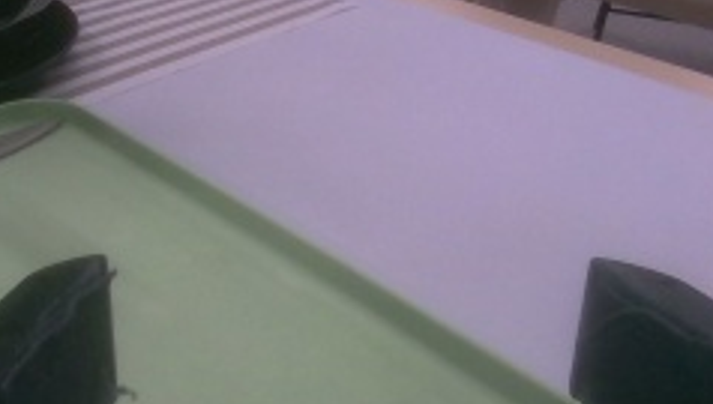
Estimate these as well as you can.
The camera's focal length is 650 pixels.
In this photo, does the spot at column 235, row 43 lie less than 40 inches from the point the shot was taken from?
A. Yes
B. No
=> A. Yes
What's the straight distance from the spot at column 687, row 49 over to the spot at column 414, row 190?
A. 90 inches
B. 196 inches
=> A. 90 inches
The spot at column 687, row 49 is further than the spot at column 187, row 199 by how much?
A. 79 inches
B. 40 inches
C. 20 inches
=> A. 79 inches
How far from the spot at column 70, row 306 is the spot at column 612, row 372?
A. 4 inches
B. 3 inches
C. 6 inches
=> B. 3 inches
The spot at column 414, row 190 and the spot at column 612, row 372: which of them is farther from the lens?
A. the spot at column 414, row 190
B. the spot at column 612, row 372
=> A. the spot at column 414, row 190
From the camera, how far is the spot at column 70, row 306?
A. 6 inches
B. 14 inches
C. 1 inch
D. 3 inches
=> D. 3 inches
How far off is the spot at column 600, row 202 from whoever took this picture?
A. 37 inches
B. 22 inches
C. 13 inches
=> C. 13 inches
